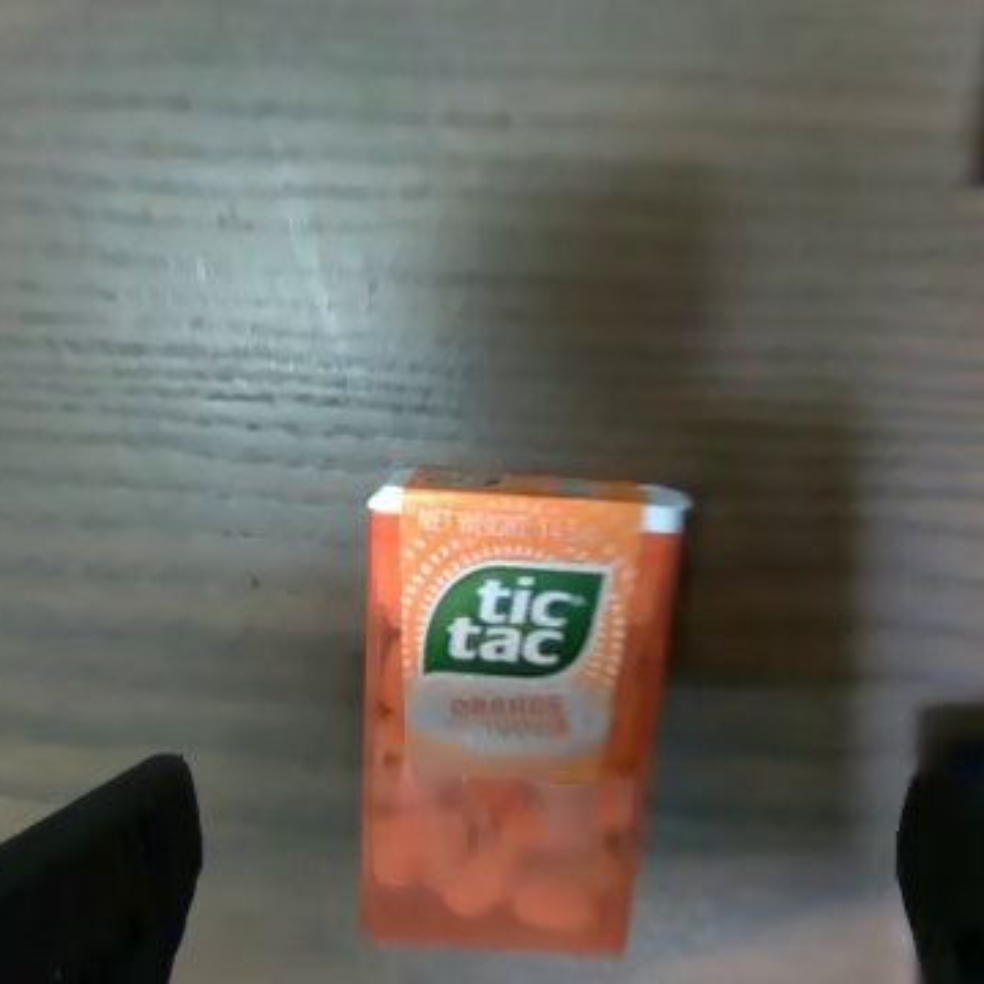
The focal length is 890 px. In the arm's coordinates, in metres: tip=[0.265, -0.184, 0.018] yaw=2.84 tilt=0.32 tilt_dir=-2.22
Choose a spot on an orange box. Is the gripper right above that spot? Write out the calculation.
Orange box: pixel (523, 561)
Where the gripper would land: (522, 713)
Error right in the image: about 0.000 m
Error up in the image: about 0.025 m
Image right, in the arm's axes = (cos(yaw), sin(yaw)) = (cos(2.84), sin(2.84)) = (-0.955, 0.297)
Image up, in the arm's axes = (-sin(yaw), cos(yaw)) = (-0.297, -0.955)
Move = error right * image right + error up * image up = 0.000 * (-0.955, 0.297) + 0.025 * (-0.297, -0.955) = (-0.007, -0.024) m
Goal = tip + move = (0.265, -0.184) + (-0.007, -0.024) = (0.258, -0.208) m
Distance to move = sqrt((-0.007)^2 + (-0.024)^2) = 0.025 m
Lined up (within 0.02 m)? 0.025 >= 0.02, so no
